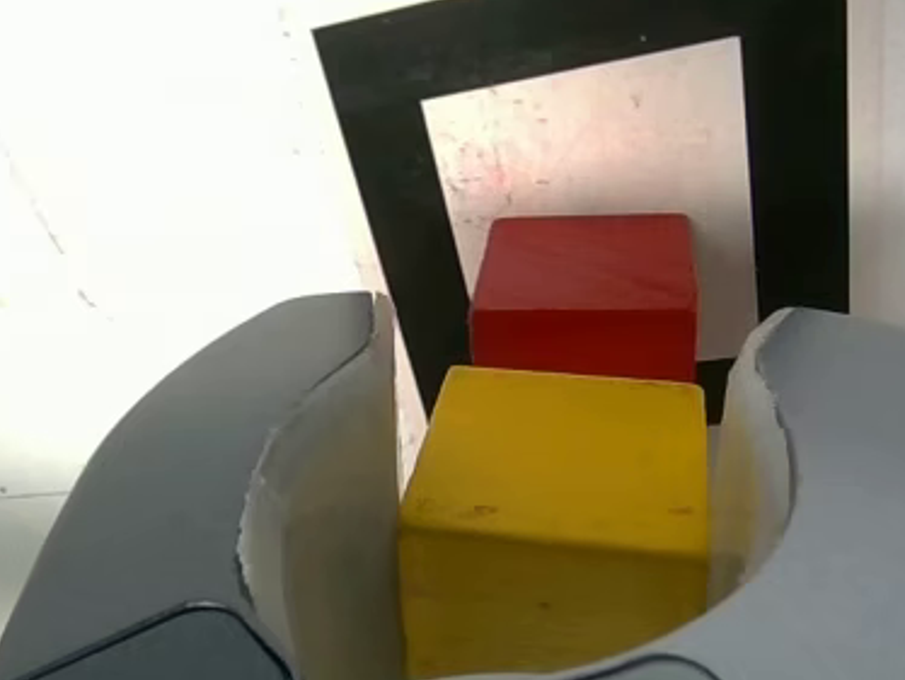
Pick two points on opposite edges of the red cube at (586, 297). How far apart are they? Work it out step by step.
Actual size ≈ 4.0 cm
Opposite edges: (475, 297), (698, 297)
Size in pixels = 698 - 475 = 223 px
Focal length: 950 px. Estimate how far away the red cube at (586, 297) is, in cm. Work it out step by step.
Depth = focal length × actual size / size in pixels = 950 × 4.0 / 223 = 17.0 cm
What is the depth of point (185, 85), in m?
0.20
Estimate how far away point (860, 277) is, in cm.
19.4
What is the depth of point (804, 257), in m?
0.19
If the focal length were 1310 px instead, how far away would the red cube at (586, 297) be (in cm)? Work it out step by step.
Depth = focal length × actual size / size in pixels = 1310 × 4.0 / 223 = 23.5 cm
